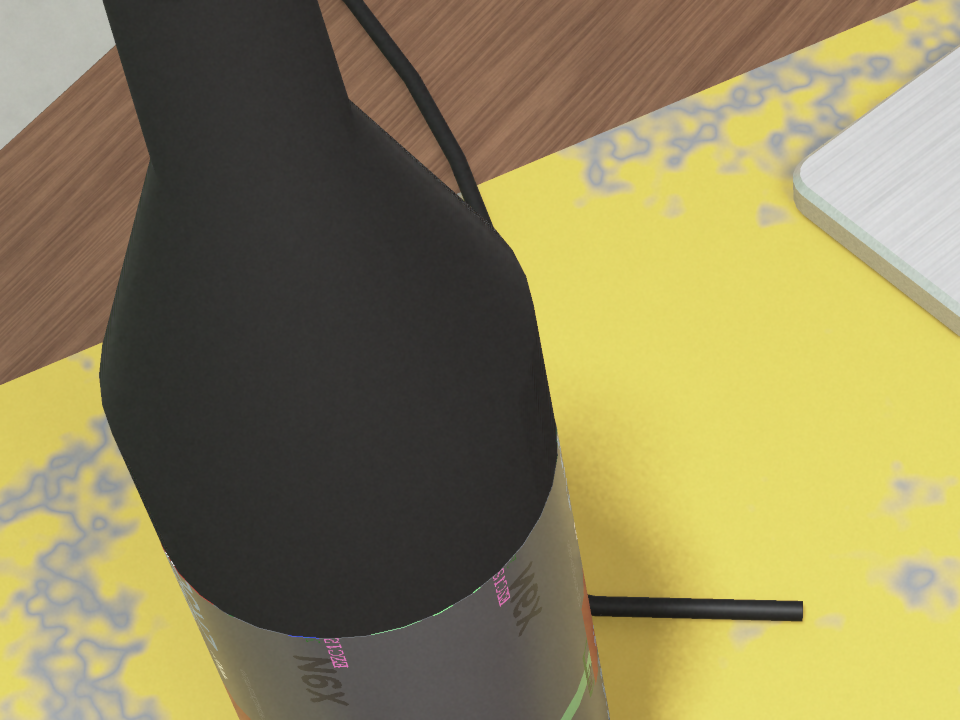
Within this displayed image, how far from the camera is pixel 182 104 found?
1.098 feet

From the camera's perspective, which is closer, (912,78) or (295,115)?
(295,115)

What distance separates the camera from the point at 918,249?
24.32 inches

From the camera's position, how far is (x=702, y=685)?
1.845 ft

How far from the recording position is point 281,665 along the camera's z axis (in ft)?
1.381

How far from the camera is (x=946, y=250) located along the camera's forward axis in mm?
616

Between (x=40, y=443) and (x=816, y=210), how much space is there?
219mm

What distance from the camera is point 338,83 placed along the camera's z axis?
1.150 feet

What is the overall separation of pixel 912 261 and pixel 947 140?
43mm

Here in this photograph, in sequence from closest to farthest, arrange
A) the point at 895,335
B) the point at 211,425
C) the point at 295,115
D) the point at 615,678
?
the point at 295,115, the point at 211,425, the point at 615,678, the point at 895,335

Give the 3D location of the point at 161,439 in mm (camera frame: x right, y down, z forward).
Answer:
(-52, 13, 382)

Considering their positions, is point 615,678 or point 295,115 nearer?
point 295,115

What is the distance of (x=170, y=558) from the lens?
421mm

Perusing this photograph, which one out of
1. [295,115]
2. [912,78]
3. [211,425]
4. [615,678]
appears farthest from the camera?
[912,78]

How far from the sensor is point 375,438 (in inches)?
14.71

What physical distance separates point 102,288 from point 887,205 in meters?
0.220

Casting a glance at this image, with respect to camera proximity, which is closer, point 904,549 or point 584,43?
point 904,549

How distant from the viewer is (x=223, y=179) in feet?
1.134

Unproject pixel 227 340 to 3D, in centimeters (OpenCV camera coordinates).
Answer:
(-3.9, -0.3, 36.4)

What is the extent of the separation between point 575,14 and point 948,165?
13.1cm

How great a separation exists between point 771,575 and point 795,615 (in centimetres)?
1.5

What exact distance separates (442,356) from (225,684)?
0.376 ft

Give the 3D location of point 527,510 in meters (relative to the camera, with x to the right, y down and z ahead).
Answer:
(0.008, 0.026, 0.411)
